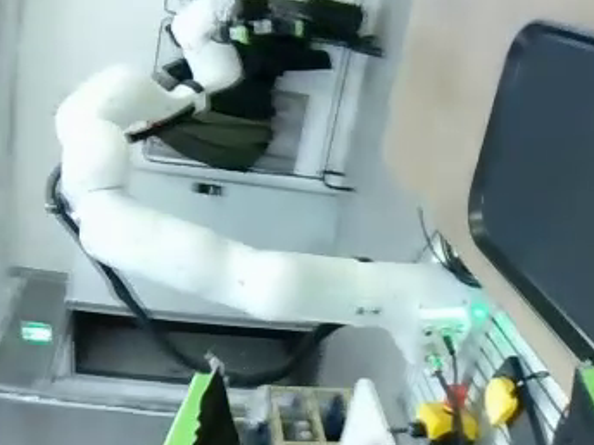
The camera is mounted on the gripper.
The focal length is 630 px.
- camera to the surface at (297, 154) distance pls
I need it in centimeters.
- 448.5 centimeters
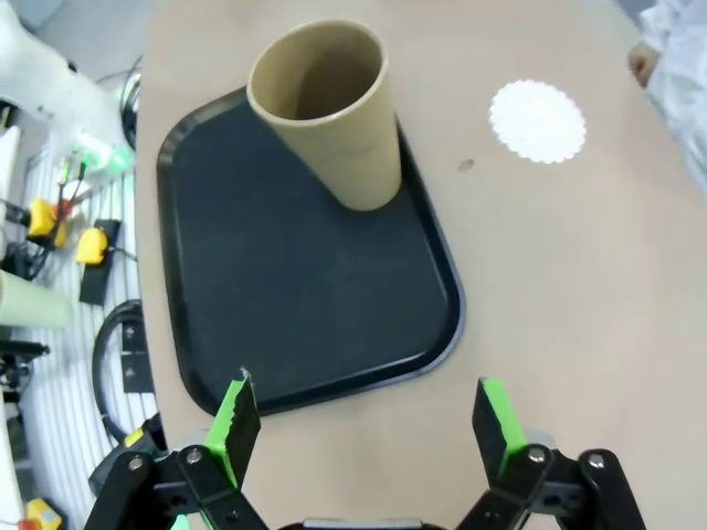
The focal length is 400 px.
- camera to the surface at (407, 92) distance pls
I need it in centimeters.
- 37.5 centimeters
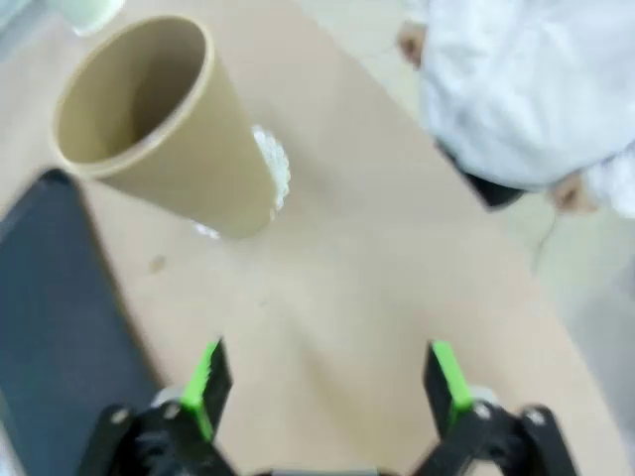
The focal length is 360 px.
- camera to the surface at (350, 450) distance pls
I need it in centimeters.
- 23.2 centimeters
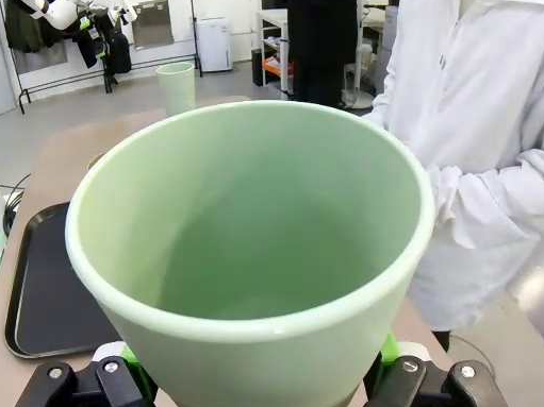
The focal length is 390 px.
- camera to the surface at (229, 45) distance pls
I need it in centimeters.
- 389.6 centimeters
